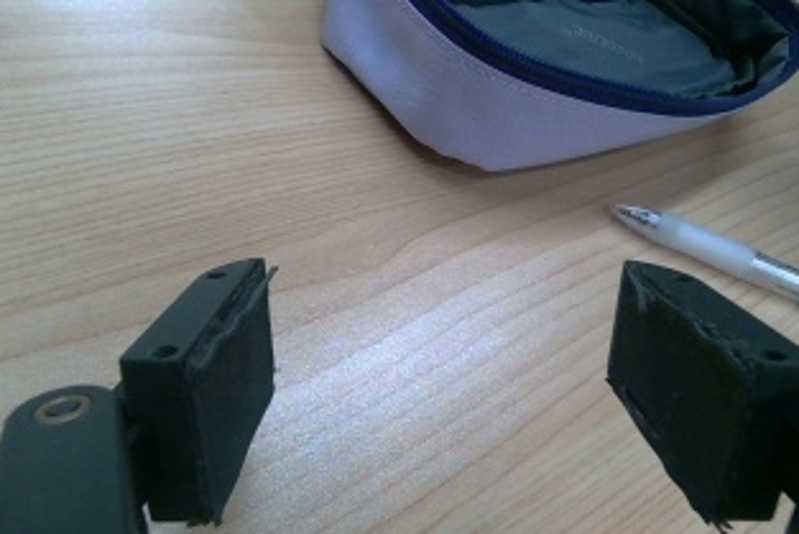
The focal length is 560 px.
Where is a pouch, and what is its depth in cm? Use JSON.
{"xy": [522, 83], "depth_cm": 15.9}
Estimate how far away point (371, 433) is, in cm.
13.3
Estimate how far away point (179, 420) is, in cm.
7.0
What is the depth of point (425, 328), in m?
0.154
